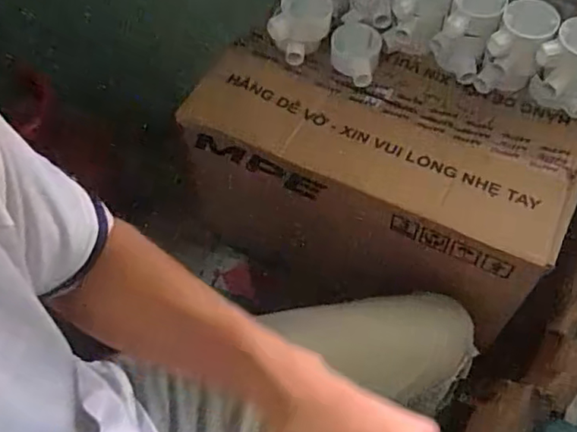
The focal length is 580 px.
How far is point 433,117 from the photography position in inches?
28.67

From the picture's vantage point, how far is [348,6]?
0.77m

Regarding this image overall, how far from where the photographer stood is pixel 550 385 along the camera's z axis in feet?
2.32

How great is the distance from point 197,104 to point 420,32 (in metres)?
0.30

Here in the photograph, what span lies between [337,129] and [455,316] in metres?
0.26

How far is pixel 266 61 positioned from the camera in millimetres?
763

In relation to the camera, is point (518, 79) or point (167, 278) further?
point (518, 79)

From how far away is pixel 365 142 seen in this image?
699 millimetres

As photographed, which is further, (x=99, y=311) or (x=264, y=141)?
(x=264, y=141)

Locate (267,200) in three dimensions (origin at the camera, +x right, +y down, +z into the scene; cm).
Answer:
(-2.6, -2.0, 75.1)

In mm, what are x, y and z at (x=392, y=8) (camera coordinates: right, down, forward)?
(133, -264, 731)

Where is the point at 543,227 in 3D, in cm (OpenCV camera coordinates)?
(28.2, 1.3, 61.9)

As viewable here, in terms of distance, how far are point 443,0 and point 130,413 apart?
0.58 metres

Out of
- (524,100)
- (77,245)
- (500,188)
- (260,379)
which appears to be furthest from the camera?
(524,100)

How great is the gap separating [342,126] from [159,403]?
1.238 feet

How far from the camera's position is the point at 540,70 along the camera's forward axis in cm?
68.4

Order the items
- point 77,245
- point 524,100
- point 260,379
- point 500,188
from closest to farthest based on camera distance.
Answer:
point 260,379 < point 77,245 < point 500,188 < point 524,100

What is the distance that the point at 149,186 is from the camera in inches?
30.94

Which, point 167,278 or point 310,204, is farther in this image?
point 310,204

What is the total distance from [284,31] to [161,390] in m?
0.45

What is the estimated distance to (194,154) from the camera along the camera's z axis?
2.483 ft

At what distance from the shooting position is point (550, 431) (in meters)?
0.73

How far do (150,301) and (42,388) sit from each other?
0.09m
